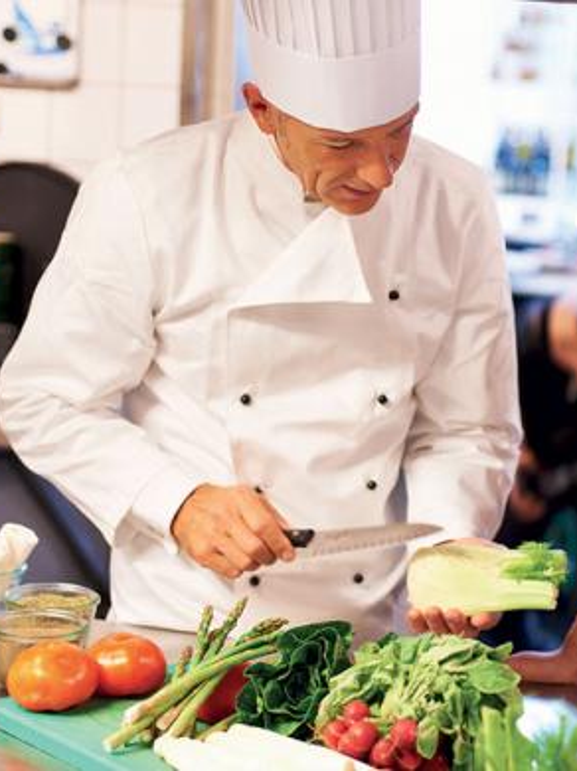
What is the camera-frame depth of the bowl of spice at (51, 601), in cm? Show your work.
Opposite edges: (7, 593), (99, 606)
Physical size parallel to the image plane ≈ 11.6 cm
Size in pixels = √((99 − 7)² + (606 − 593)²) = 93 px
Focal length ≈ 1780 px
Depth = focal length × physical size / size in pixels = 1780 × 11.6 / 93 = 222.0 cm
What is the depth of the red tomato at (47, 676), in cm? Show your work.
Opposite edges: (5, 679), (99, 679)
Physical size parallel to the image plane ≈ 10.7 cm
Size in pixels = 99 − 5 = 94 px
Depth = focal length × physical size / size in pixels = 1780 × 10.7 / 94 = 202.6 cm
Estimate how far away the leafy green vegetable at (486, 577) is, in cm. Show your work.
Opposite edges: (406, 571), (566, 575)
Physical size parallel to the image plane ≈ 20.0 cm
Size in pixels = √((566 − 406)² + (575 − 571)²) = 160 px
Depth = focal length × physical size / size in pixels = 1780 × 20.0 / 160 = 222.5 cm
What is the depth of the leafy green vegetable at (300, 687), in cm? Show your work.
Opposite edges: (339, 620), (277, 733)
Physical size parallel to the image plane ≈ 14.4 cm
Size in pixels = √((339 − 277)² + (733 − 620)²) = 129 px
Depth = focal length × physical size / size in pixels = 1780 × 14.4 / 129 = 198.7 cm
